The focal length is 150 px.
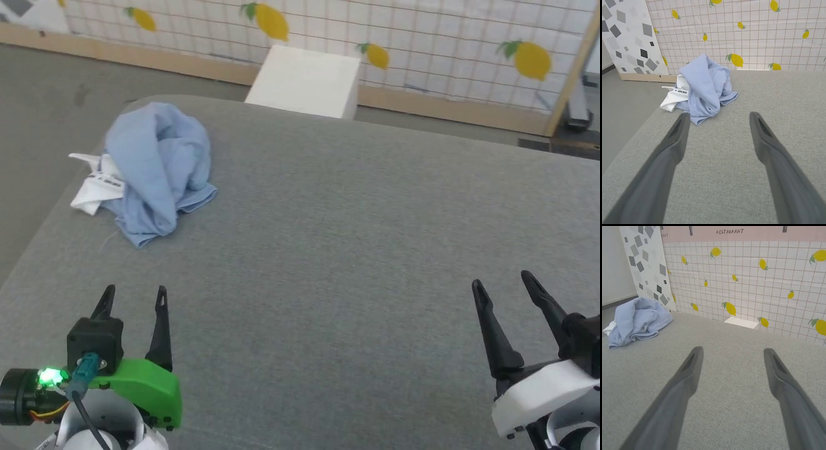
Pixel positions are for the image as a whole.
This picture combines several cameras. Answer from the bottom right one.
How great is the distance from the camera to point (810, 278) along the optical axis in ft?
2.399

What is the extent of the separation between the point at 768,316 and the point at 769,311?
0.035 meters

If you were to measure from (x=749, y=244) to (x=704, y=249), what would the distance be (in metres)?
0.304

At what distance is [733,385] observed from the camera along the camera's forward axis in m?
0.300

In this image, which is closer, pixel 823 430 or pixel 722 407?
pixel 823 430

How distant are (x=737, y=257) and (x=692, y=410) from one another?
0.888 metres

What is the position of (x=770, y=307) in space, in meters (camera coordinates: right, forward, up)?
(0.350, 0.921, 0.189)

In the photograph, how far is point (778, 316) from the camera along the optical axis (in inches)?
36.08

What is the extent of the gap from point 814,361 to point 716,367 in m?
0.232

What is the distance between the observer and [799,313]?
838 mm

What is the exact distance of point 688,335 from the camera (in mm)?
479

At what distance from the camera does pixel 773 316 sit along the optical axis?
936 mm

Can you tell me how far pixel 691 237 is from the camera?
100.5 centimetres

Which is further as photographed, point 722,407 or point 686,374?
point 722,407

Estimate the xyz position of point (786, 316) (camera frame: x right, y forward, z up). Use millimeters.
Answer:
(440, 888, 128)

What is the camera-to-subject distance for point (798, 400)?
65 mm

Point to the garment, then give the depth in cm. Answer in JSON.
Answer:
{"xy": [636, 320], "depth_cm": 47.5}
